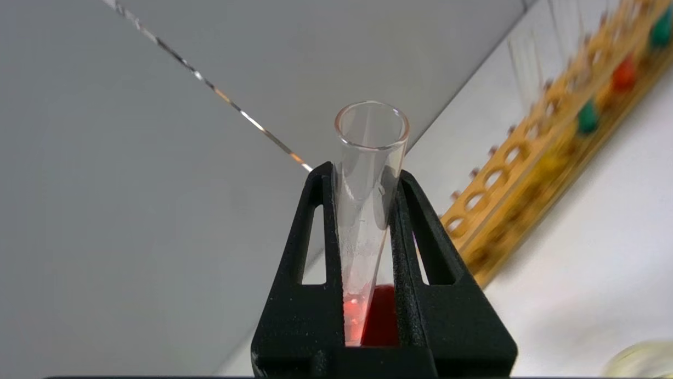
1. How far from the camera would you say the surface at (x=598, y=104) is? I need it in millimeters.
369
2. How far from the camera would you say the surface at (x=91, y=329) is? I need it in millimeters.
426
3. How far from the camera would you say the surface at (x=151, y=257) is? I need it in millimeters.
426
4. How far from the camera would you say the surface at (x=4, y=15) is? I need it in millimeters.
289
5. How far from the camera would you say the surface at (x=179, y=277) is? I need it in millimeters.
453
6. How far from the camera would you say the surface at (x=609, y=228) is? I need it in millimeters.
328
